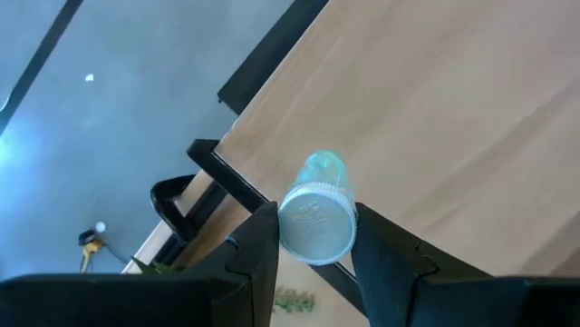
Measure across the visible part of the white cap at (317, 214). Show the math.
Real span ≈ 2.8 cm
Edge pixels: (317, 183), (317, 264)
Span in pixels = 264 − 183 = 81 px
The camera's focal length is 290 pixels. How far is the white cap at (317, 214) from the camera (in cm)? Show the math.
Depth = focal length × real span / span in pixels = 290 × 2.8 / 81 = 10.0 cm
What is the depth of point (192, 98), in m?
1.21
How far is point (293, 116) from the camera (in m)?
0.19
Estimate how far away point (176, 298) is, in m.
0.04
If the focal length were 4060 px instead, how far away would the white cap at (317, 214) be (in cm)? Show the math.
Depth = focal length × real span / span in pixels = 4060 × 2.8 / 81 = 140.3 cm
